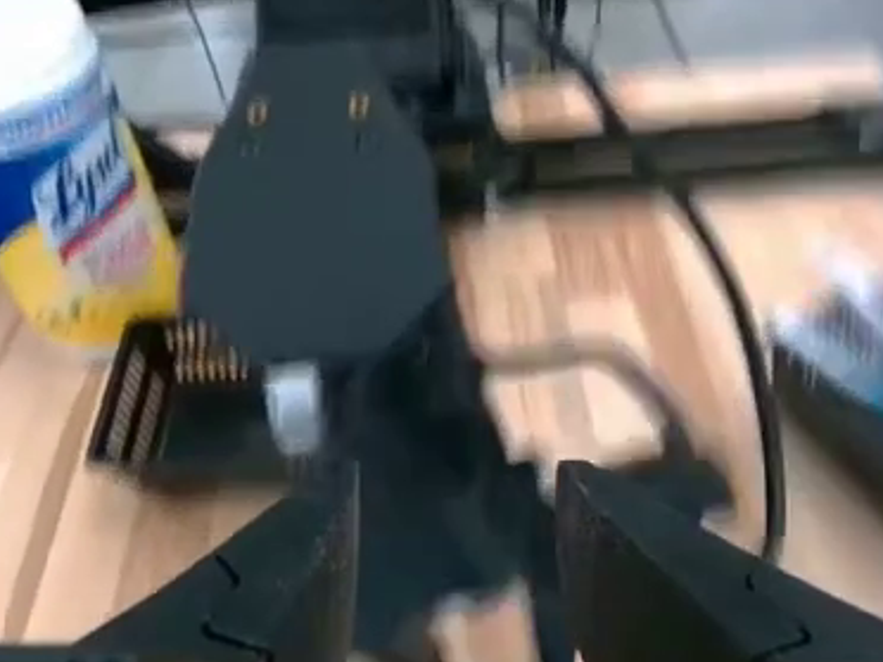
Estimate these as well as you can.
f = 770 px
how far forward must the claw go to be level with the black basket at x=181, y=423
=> 335 millimetres.
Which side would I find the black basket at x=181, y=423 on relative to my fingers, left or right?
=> Left.
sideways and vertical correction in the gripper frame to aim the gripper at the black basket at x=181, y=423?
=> 137 millimetres left, then 149 millimetres down.
